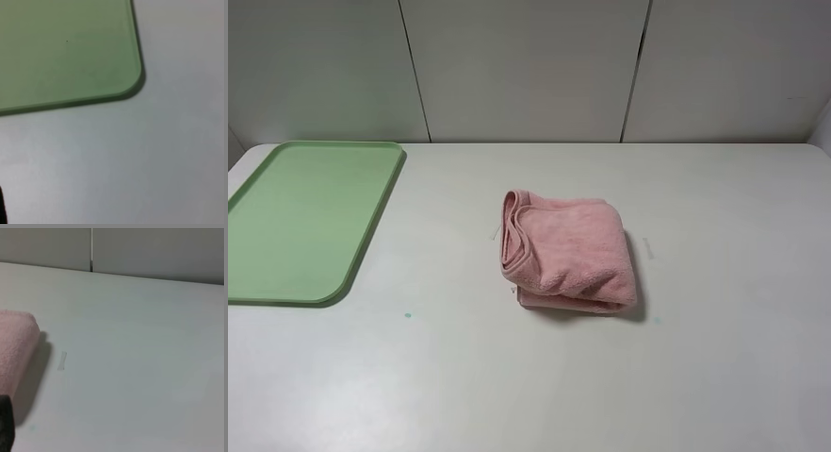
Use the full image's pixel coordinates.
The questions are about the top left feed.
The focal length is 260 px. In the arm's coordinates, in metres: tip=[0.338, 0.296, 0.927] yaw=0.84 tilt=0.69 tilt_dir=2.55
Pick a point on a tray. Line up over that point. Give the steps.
Tray: pixel (42, 52)
Spot straight below the gripper: (138, 199)
Error right in the picture ≈ -0.111 m
Error up in the picture ≈ 0.166 m
Picture right, in the arm's axes = (cos(yaw), sin(yaw)) = (cos(0.84), sin(0.84)) = (0.667, 0.745)
Picture up, in the arm's axes = (-sin(yaw), cos(yaw)) = (-0.745, 0.667)
Move = error right × picture right + error up × picture up = -0.111 × (0.667, 0.745) + 0.166 × (-0.745, 0.667) = (-0.198, 0.028) m
Target = tip + move = (0.338, 0.296) + (-0.198, 0.028) = (0.140, 0.324) m
Length of the move = √((-0.198)² + 0.028²) = 0.200 m
Lined up already (within 0.02 m)? 0.200 ≥ 0.02, so no
